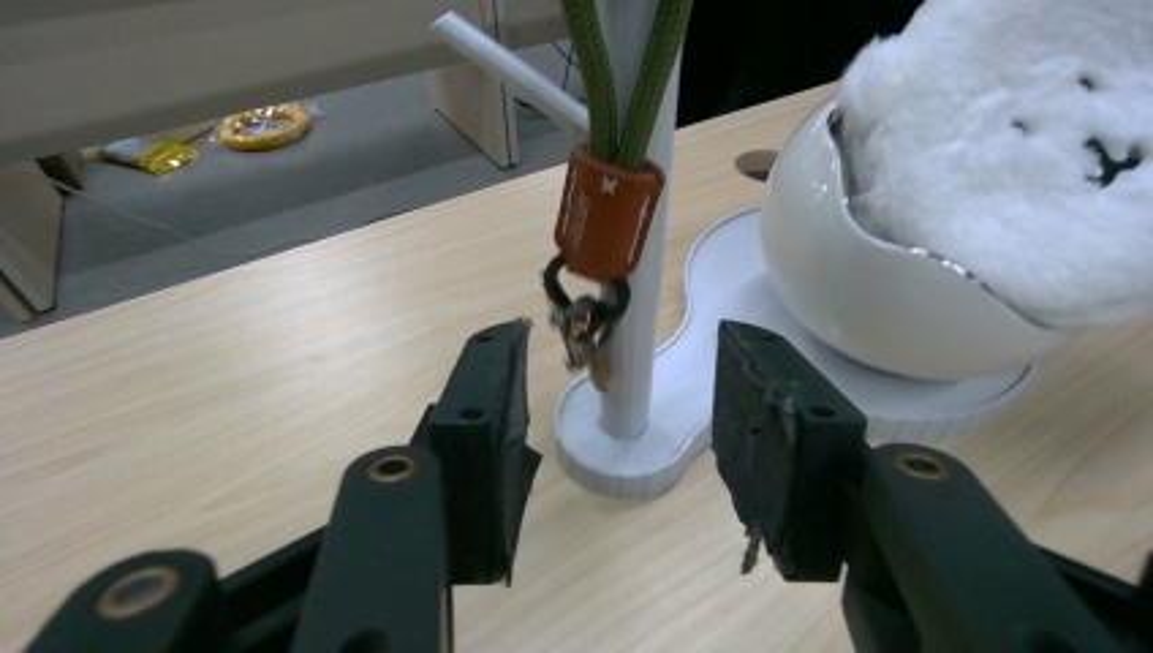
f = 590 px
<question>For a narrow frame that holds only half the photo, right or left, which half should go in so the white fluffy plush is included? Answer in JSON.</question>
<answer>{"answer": "right"}</answer>
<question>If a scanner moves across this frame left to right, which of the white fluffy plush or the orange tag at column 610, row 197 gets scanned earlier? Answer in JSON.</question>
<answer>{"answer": "the orange tag"}</answer>
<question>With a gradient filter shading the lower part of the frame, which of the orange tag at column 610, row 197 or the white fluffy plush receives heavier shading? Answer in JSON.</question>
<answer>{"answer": "the orange tag"}</answer>
